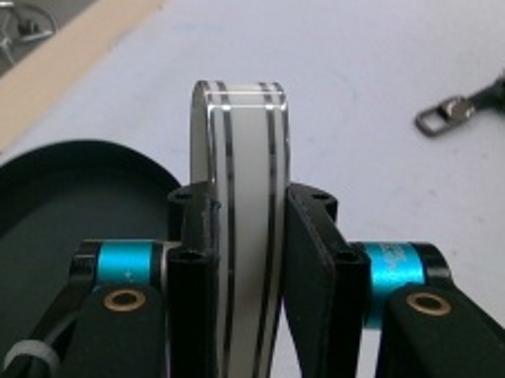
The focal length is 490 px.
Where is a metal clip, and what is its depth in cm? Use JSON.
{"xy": [456, 108], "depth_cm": 34.9}
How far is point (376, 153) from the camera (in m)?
0.34
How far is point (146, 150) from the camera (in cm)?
35.3
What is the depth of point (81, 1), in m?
1.52
